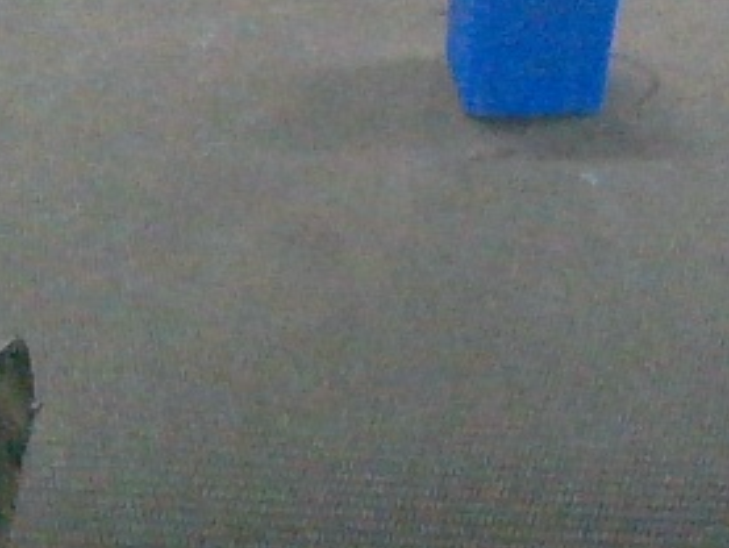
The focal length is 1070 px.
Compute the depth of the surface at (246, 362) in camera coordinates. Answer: 26.1 centimetres
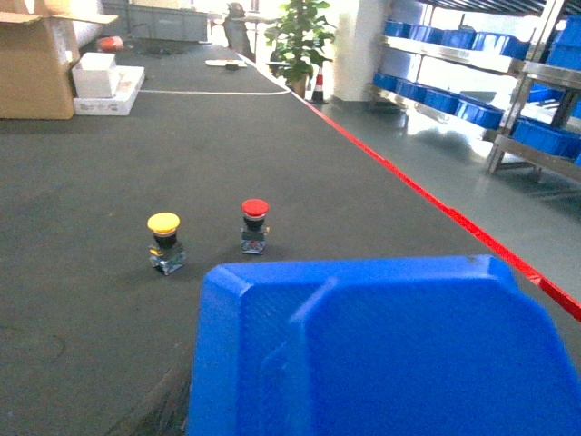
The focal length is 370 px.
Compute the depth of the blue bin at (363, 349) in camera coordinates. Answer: 5.8 centimetres
